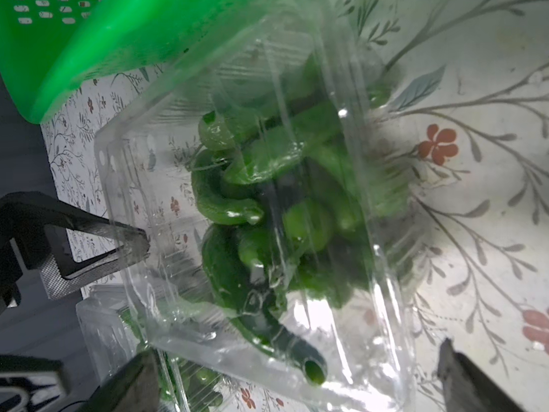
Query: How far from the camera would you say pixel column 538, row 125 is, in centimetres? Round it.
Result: 11 centimetres.
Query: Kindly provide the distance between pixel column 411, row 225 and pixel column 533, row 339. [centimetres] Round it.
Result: 6 centimetres.
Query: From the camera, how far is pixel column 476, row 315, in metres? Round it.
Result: 0.14 metres.
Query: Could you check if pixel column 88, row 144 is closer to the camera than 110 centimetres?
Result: Yes.
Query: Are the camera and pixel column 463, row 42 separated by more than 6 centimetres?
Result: Yes.
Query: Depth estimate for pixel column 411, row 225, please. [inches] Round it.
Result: 6 inches.
